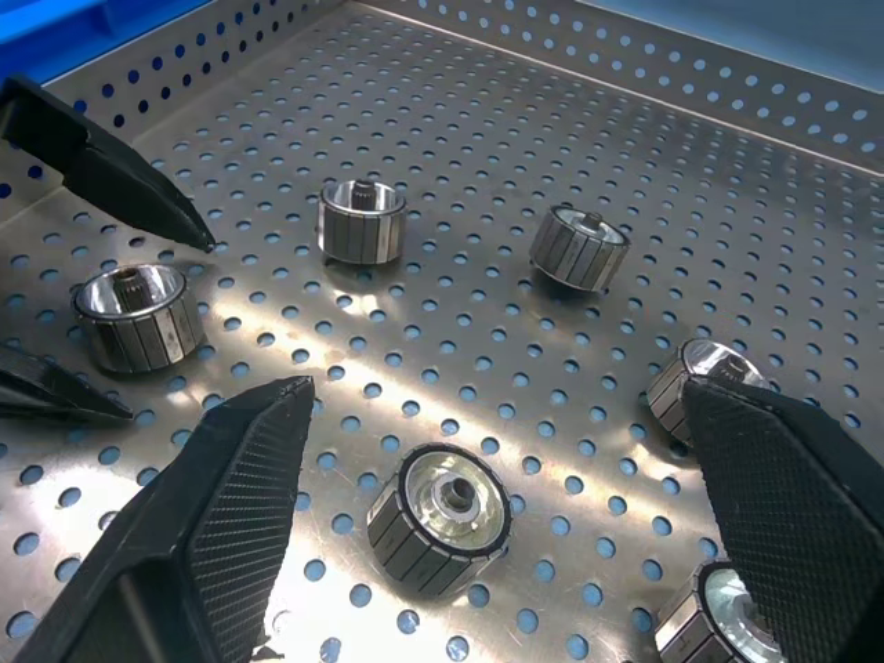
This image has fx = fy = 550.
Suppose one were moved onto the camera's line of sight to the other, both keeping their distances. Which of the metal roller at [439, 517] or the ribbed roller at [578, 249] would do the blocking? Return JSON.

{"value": "the metal roller"}

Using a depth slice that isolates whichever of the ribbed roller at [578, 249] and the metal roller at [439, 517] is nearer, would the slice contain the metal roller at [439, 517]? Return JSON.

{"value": "yes"}

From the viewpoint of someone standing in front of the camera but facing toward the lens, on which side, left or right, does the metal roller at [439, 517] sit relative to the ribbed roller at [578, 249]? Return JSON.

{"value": "right"}

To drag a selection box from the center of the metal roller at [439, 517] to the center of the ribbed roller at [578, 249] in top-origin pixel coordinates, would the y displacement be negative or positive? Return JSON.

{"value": "negative"}

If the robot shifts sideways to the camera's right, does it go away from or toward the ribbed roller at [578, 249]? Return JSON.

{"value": "toward"}

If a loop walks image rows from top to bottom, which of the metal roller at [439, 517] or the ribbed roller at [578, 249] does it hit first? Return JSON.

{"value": "the ribbed roller"}

